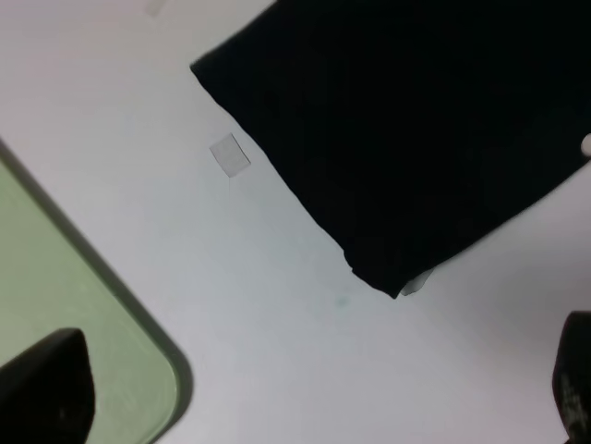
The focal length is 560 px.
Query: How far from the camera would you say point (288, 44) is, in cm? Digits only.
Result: 40.8
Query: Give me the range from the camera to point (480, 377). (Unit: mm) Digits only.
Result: 370
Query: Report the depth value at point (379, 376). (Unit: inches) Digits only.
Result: 14.8
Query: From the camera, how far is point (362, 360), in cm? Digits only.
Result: 37.9
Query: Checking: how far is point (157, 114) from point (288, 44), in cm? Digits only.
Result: 11.0
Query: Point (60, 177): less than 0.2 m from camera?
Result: no
